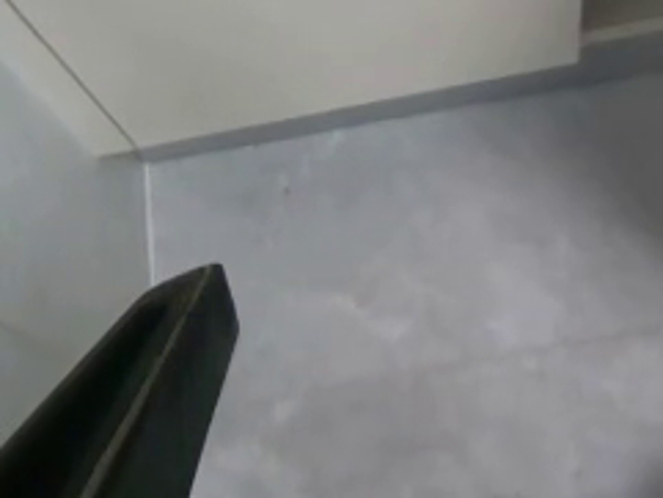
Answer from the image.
Q1. please estimate depth for the spot at 353,152
A1. 909 mm

Q2. What's the z-distance of the spot at 436,34 from the camera?
A2. 721 mm

Q3. As seen in the photo, which lies farther from the camera: the spot at 540,191 or the spot at 268,17?
A3. The spot at 540,191

Q4. Can you measure the spot at 436,34 to the spot at 353,152?
A4. 210 mm

